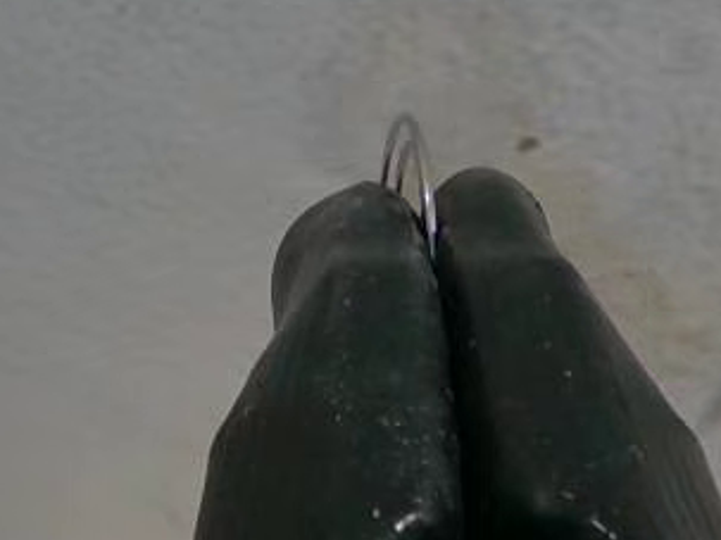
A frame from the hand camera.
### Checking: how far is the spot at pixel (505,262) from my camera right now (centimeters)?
I'd say 7.7 centimeters.

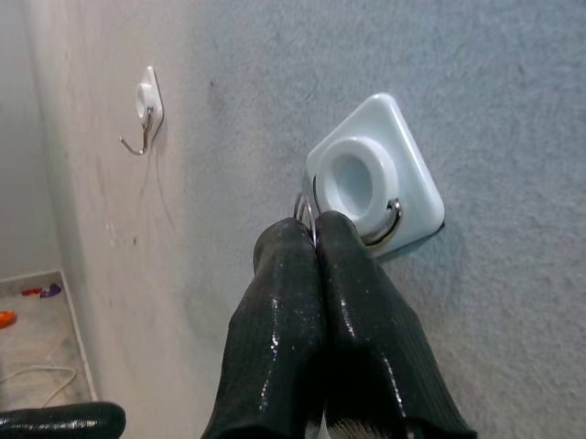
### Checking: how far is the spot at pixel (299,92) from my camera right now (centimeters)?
I'd say 12.7 centimeters.

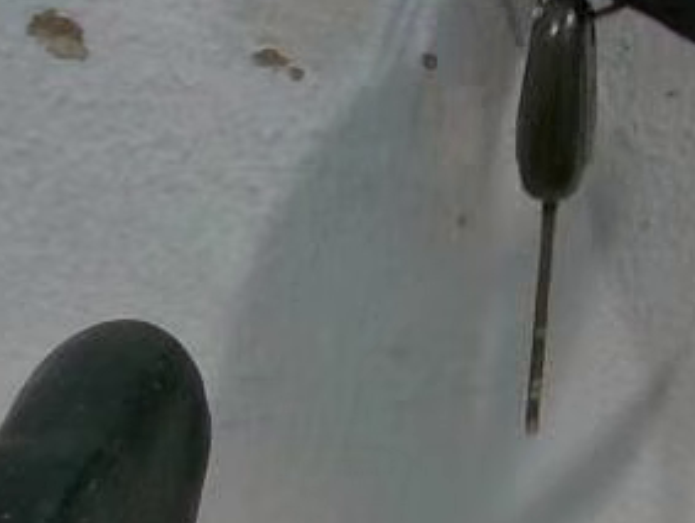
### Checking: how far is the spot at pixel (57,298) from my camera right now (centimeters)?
I'd say 18.9 centimeters.

